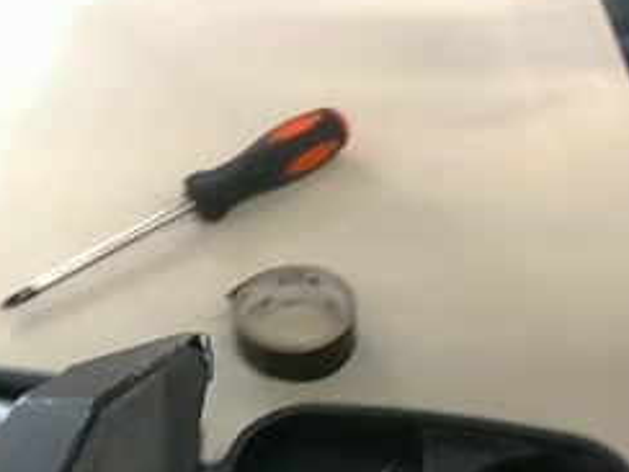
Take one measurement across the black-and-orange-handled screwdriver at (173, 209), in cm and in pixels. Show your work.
Physical span ≈ 15.4 cm
Endpoints: (26, 284), (346, 123)
Span in pixels = √((346 − 26)² + (284 − 123)²) = 358 px
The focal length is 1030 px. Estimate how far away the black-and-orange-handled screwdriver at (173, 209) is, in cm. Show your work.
Depth = focal length × physical span ÷ span in pixels = 1030 × 15.4 ÷ 358 = 44.3 cm
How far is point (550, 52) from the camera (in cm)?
56.4
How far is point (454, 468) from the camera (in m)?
0.324
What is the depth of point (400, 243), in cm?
43.5
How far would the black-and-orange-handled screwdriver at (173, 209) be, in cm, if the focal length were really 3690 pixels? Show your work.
Depth = focal length × physical span ÷ span in pixels = 3690 × 15.4 ÷ 358 = 158.7 cm
